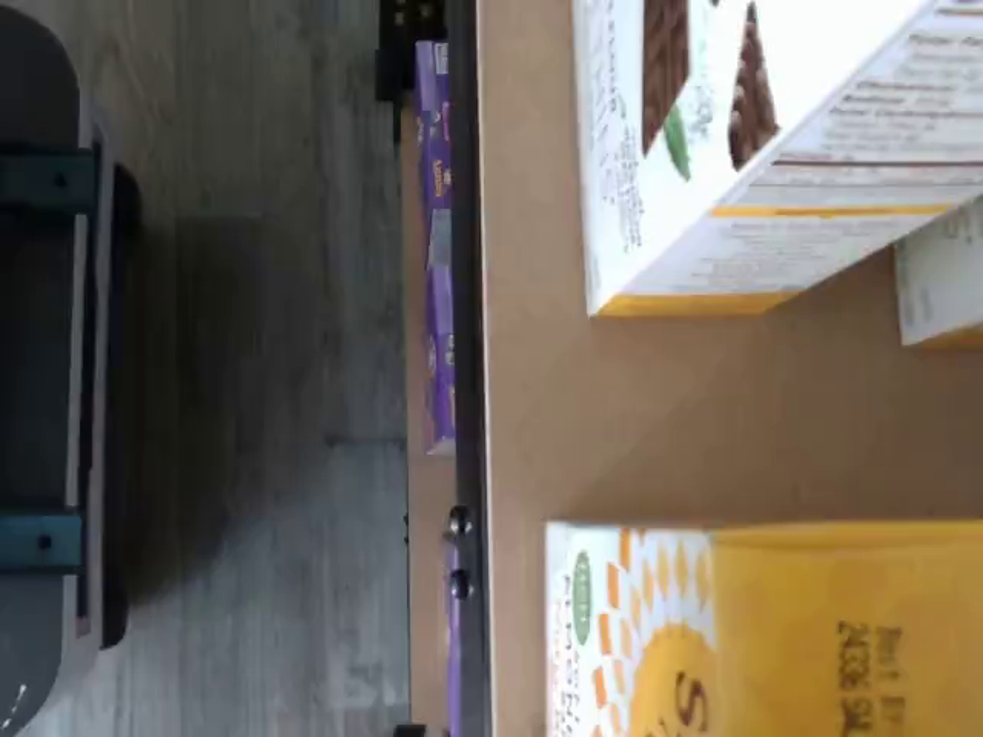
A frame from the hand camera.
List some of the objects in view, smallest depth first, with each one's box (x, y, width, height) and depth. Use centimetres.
- yellow and white box: [547, 522, 436, 215]; 12.1 cm
- yellow and white box: [573, 0, 410, 316]; 15.3 cm
- yellow and white box: [895, 200, 88, 149]; 25.5 cm
- purple box: [416, 41, 40, 413]; 75.1 cm

